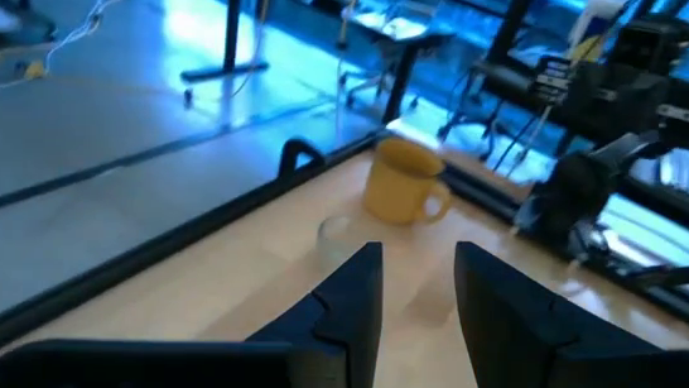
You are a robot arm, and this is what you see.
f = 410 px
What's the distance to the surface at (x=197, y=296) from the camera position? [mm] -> 440 mm.
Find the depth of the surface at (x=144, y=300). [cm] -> The camera is 42.1 cm from the surface at (x=144, y=300).
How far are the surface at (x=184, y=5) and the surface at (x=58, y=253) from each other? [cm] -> They're about 347.6 cm apart.
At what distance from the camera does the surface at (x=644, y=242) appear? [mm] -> Estimated at 726 mm.
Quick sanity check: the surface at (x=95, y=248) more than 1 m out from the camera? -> yes
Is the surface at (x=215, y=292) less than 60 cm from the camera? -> yes
